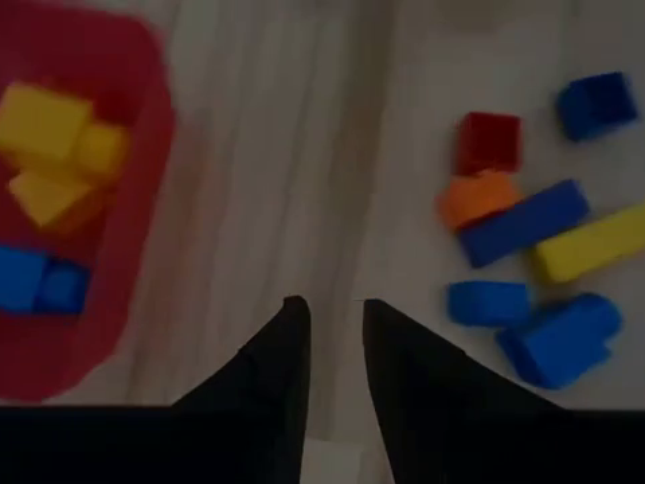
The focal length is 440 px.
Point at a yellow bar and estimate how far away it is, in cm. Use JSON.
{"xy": [614, 237], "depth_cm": 25.4}
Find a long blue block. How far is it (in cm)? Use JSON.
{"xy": [548, 214], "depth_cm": 25.3}
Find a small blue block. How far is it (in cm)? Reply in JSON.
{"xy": [489, 304], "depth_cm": 23.0}
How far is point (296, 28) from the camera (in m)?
0.29
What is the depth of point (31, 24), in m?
0.23
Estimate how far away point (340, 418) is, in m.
0.25
